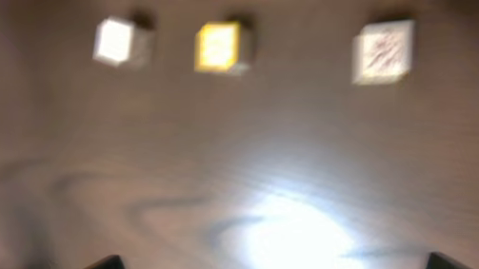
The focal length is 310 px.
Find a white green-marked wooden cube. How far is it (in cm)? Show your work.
Location: (124, 41)
Edge pixels: (121, 66), (127, 21)
Size in pixels = sqrt((127 - 121)**2 + (66 - 21)**2) = 45 px
Real size ~ 3.8 cm
Depth = focal length * real size / size in pixels = 310 * 3.8 / 45 = 26.2 cm
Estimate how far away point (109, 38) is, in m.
0.263
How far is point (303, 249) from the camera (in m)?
0.275
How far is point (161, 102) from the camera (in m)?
0.295
